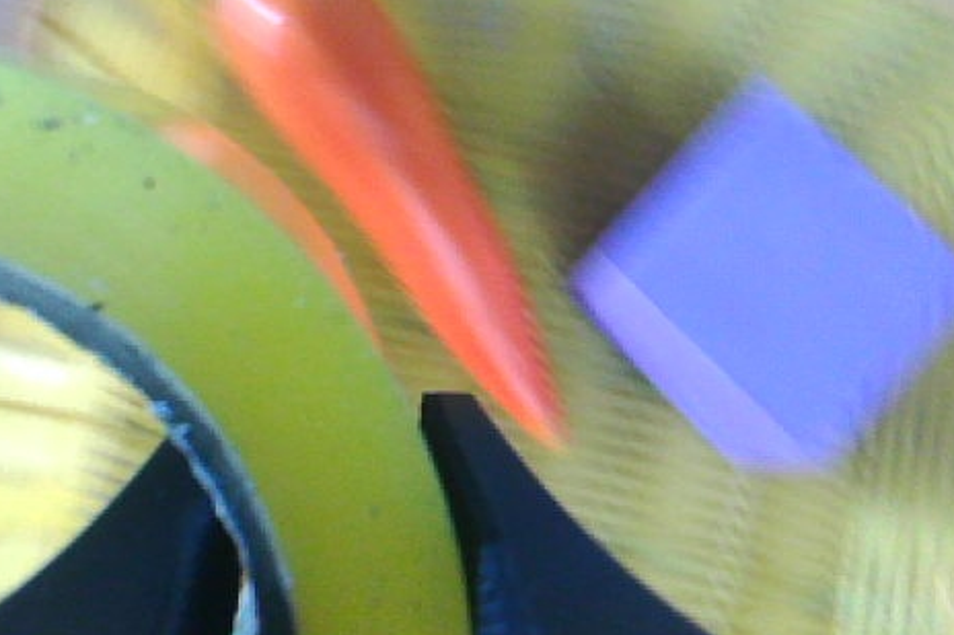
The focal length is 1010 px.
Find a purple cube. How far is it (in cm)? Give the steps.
Location: (765, 282)
Edges: (673, 399), (877, 179)
Size in the image = √((877 − 673)² + (399 − 179)²) = 300 px
True size ≈ 7.7 cm
Depth = focal length × true size / size in the image = 1010 × 7.7 / 300 = 25.9 cm
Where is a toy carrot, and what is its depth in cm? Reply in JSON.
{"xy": [309, 42], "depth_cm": 25.5}
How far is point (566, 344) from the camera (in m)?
0.298
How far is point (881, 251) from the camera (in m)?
0.245
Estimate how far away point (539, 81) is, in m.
0.303
